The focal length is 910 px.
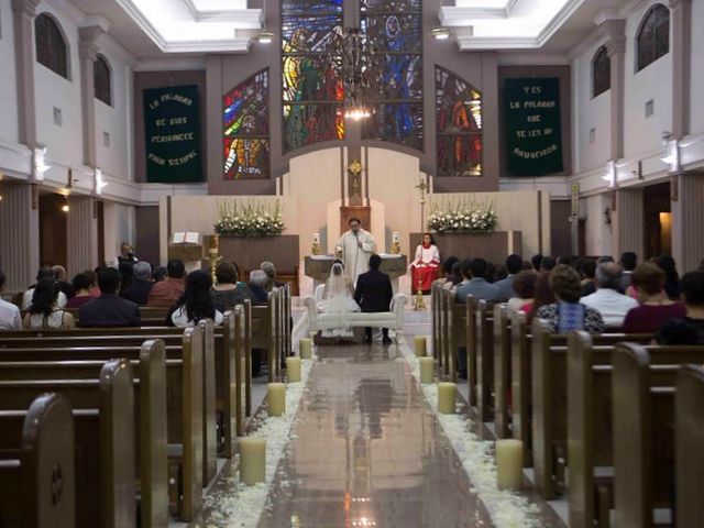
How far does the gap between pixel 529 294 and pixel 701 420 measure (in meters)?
4.06

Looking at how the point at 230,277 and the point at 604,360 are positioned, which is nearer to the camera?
the point at 604,360

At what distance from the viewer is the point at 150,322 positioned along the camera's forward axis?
7.05 m

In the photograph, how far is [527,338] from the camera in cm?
515

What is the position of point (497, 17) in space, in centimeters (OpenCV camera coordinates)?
(332, -562, 2080)

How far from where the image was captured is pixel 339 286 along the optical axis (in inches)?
447

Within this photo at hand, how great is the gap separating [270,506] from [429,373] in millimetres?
4013

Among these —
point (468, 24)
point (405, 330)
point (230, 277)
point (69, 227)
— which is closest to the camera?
point (230, 277)

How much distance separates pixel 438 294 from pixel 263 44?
1273cm

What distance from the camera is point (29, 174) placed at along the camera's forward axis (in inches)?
550

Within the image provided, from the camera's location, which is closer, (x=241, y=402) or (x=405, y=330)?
(x=241, y=402)

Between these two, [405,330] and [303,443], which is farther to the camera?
[405,330]

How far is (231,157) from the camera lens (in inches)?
832

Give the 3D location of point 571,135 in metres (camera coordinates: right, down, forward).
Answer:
(5.09, -2.97, 21.20)

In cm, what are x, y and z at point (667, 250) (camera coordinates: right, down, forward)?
(701, -31, 2031)

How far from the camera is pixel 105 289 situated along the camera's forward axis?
20.3ft

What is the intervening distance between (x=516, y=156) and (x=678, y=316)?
16.7m

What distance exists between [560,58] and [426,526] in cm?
1872

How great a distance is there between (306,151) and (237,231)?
3.51 m

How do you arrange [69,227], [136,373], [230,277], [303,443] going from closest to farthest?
[136,373], [303,443], [230,277], [69,227]

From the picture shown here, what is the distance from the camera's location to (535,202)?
19.2m

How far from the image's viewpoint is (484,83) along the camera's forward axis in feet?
68.8

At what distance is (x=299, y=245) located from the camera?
1939 cm
